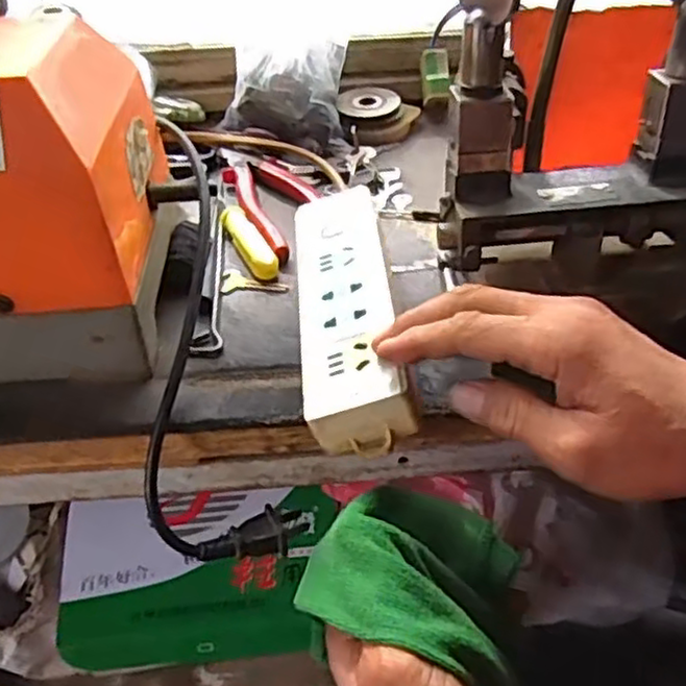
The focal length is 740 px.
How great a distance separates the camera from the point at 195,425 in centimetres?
39.4

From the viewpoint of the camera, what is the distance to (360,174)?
57.8cm

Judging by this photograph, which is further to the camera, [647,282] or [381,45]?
[381,45]

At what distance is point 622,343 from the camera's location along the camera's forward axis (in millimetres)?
296

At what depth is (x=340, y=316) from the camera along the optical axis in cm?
39.9

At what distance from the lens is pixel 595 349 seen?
0.29 metres

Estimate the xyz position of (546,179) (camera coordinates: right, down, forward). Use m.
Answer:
(0.105, -0.085, 0.382)

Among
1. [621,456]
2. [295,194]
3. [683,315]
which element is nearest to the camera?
[621,456]

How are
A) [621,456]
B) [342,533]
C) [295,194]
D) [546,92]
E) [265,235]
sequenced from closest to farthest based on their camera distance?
1. [621,456]
2. [342,533]
3. [546,92]
4. [265,235]
5. [295,194]

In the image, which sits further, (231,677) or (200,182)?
(231,677)

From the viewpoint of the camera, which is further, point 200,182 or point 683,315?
point 200,182

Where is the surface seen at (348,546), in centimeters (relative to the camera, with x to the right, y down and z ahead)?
(0.3, 8.8, 32.3)

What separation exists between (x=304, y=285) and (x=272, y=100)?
9.38 inches

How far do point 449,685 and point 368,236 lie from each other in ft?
0.83

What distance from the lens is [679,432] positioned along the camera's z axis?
0.29 meters

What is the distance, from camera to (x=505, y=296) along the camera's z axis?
33.1 cm

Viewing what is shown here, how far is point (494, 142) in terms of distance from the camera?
1.177ft

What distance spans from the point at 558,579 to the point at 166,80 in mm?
532

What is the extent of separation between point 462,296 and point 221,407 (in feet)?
0.48

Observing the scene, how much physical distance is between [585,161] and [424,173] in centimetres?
14.3

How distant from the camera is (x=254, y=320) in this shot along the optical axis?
456mm

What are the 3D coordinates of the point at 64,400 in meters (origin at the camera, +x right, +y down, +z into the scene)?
(-0.150, 0.031, 0.404)

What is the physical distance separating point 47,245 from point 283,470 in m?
0.17
